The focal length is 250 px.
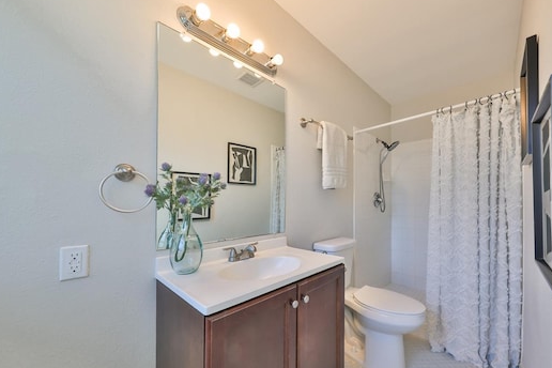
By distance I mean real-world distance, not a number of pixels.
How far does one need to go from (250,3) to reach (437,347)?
2714 millimetres

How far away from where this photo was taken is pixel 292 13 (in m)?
1.73

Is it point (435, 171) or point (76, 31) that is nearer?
point (76, 31)

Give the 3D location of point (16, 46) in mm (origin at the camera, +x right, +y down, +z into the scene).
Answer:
(-835, -449, 856)

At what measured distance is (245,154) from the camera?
1.49m

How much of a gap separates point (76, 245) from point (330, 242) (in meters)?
1.52

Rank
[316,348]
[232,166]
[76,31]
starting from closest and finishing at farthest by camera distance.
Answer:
1. [76,31]
2. [316,348]
3. [232,166]

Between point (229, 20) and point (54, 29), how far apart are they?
32.0 inches

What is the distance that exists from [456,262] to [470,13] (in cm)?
176

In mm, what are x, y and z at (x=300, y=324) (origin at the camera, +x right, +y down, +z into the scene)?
(114, 617, 1099)

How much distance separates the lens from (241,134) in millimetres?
1486

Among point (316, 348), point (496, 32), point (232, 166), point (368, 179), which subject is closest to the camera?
point (316, 348)

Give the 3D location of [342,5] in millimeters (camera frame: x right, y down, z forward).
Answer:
(466, -1221, 1624)

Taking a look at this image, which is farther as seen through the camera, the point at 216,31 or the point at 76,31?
the point at 216,31

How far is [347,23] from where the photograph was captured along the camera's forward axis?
1765mm

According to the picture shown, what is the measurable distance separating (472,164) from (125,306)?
2189mm

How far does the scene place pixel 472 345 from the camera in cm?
164

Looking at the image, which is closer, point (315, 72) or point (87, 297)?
point (87, 297)

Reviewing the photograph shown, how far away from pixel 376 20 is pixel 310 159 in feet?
3.66

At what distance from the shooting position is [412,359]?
1742 mm

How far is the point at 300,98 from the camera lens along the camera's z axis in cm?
179

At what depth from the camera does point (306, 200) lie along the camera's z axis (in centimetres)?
184

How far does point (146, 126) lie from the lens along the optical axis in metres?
1.11
